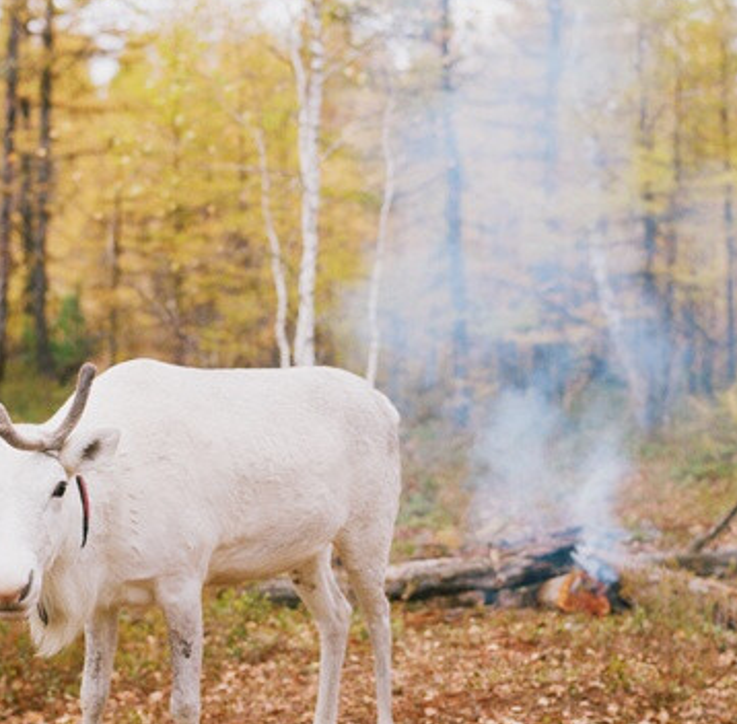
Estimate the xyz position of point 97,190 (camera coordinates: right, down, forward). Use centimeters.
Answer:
(-577, -367, 2125)

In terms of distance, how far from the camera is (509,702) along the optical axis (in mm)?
7239

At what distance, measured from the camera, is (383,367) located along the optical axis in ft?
71.1

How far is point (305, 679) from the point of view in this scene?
26.0 ft

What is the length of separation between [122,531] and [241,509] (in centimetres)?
75

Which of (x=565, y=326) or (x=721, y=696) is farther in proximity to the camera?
(x=565, y=326)

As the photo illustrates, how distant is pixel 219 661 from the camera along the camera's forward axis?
8240 millimetres

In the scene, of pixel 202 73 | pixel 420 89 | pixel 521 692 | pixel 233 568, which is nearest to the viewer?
pixel 233 568

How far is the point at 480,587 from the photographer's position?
987cm

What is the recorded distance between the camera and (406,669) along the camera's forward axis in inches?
318

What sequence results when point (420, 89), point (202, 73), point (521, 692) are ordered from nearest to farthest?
point (521, 692), point (202, 73), point (420, 89)

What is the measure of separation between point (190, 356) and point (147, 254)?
8.73ft

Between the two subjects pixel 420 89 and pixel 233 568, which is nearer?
pixel 233 568

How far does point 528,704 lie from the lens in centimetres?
718

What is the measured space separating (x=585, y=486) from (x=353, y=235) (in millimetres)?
6521

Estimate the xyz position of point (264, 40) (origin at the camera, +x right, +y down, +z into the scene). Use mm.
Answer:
(-1639, -5076, 15610)

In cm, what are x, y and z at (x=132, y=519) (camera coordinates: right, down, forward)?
(-119, 79, 511)

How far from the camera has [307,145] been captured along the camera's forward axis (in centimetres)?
1306

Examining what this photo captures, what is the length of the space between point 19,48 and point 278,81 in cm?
534

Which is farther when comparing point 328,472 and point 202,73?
point 202,73

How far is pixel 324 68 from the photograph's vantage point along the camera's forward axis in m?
13.2

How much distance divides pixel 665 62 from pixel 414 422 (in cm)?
894

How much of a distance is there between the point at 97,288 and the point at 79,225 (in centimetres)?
244
